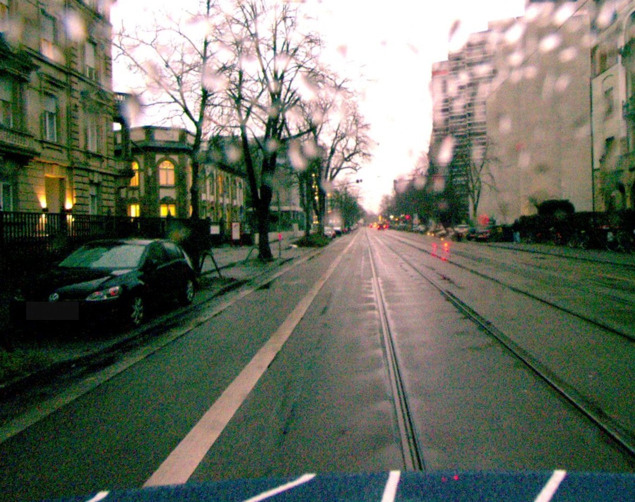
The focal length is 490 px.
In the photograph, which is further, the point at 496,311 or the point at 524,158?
the point at 524,158

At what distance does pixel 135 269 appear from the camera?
10514mm

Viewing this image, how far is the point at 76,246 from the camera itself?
53.2 ft

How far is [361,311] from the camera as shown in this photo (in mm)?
9432

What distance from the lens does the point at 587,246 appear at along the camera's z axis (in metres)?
23.2

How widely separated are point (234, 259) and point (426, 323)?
18101mm

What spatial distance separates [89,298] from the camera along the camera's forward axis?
8107 millimetres

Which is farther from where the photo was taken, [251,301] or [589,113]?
[589,113]

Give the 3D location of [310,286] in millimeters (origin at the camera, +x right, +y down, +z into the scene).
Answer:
(-51, 969, 13669)

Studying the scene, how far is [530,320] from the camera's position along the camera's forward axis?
7.65m

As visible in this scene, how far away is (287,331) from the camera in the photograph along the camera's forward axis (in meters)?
8.09

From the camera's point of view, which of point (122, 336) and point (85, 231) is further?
point (85, 231)

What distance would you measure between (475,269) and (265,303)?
799cm

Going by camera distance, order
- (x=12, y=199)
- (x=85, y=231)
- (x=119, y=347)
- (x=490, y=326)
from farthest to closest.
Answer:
(x=12, y=199) → (x=85, y=231) → (x=119, y=347) → (x=490, y=326)

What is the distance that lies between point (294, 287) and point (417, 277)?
3675 millimetres

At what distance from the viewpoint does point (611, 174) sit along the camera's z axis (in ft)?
90.1

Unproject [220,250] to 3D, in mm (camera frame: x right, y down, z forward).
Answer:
(-5912, -94, 33056)

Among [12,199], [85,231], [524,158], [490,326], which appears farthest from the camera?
[524,158]

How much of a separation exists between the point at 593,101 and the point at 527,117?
66.7 ft

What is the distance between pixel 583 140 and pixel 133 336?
41680mm

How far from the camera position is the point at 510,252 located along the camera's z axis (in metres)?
25.1

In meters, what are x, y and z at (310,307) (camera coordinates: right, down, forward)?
(-0.05, 1.14, 10.15)

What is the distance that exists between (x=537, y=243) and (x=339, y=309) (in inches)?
962
